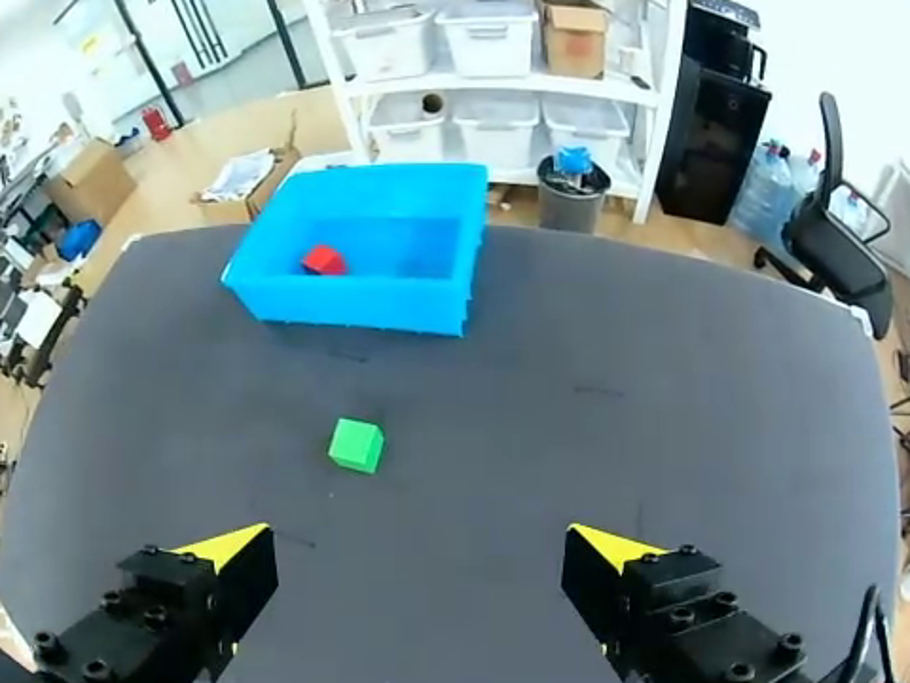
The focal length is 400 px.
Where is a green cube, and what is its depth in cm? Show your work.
Position in the image: (355, 450)
Edges: (331, 439), (379, 451)
Span in the image = sqrt((379 - 331)**2 + (451 - 439)**2) = 49 px
Actual span ~ 3.6 cm
Distance from the camera = focal length * actual span / span in the image = 400 * 3.6 / 49 = 29.4 cm
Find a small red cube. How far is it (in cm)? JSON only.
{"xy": [321, 260], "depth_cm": 36.3}
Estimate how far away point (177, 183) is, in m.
2.06
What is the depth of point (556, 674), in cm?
21.3
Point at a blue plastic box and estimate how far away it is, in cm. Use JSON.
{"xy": [406, 222], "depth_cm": 41.3}
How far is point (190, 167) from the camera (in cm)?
212.5
